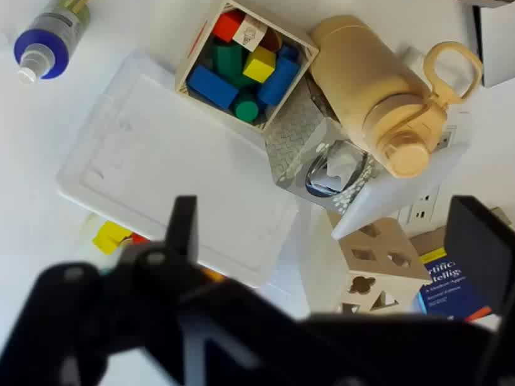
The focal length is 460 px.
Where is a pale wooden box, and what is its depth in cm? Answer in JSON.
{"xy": [228, 0], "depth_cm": 51.5}
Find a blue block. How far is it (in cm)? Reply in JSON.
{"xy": [206, 82], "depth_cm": 57.0}
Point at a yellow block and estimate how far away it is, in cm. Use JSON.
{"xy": [259, 67], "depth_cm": 56.4}
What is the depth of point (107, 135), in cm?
57.5
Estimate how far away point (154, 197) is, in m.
0.608
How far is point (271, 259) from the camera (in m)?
0.693
